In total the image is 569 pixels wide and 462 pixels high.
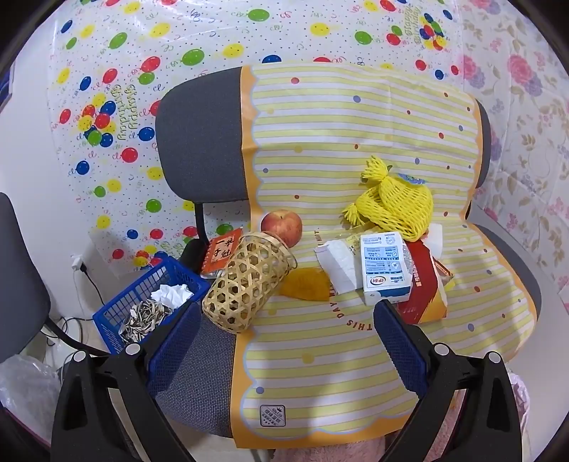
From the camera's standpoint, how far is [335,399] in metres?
0.20

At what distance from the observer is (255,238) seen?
31.4 centimetres

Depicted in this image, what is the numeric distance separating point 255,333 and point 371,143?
0.39m

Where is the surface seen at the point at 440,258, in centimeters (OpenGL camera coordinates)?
(30.5, -3.2, -35.7)

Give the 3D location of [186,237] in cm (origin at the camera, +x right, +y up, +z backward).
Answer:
(-31.2, 1.3, -63.3)

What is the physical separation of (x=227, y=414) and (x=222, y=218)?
1.707 feet

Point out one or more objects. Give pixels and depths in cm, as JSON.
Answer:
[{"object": "chair seat", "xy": [199, 359], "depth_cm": 24.8}, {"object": "tissue wad", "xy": [172, 295], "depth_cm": 29.1}]

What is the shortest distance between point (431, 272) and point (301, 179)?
0.929 feet

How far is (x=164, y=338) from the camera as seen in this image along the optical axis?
2.80 inches

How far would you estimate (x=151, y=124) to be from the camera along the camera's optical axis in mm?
400

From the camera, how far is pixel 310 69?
0.31 meters

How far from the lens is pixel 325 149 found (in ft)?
1.21

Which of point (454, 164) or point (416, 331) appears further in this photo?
point (454, 164)

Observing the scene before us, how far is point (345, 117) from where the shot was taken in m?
0.34

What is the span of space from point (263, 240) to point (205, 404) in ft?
0.78

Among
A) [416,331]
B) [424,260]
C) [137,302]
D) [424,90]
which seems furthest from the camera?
[424,90]

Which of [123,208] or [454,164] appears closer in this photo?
[454,164]

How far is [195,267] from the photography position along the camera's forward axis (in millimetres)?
368
